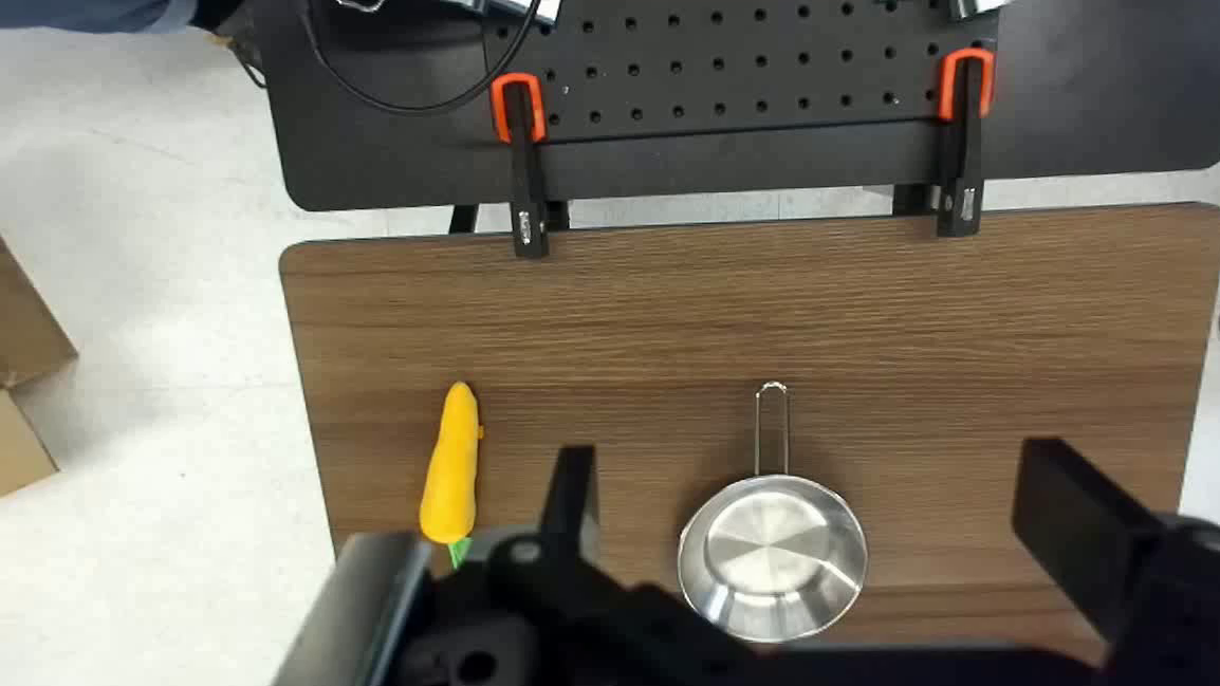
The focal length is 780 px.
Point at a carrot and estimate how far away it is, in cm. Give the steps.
Pixel: (451, 469)
Edge pixels: (440, 545), (473, 391)
Apparent size = √((473 - 440)² + (545 - 391)²) = 157 px
Physical size ≈ 10.6 cm
Depth = focal length × physical size / apparent size = 780 × 10.6 / 157 = 52.7 cm
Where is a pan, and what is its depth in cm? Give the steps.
Pixel: (771, 560)
Edge pixels: (721, 489), (867, 567)
Apparent size = √((867 - 721)² + (567 - 489)²) = 166 px
Physical size ≈ 11.8 cm
Depth = focal length × physical size / apparent size = 780 × 11.8 / 166 = 55.4 cm
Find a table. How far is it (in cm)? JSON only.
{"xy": [846, 307], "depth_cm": 52.2}
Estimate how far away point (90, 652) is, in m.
1.468
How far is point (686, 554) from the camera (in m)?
0.567
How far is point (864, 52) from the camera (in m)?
0.446
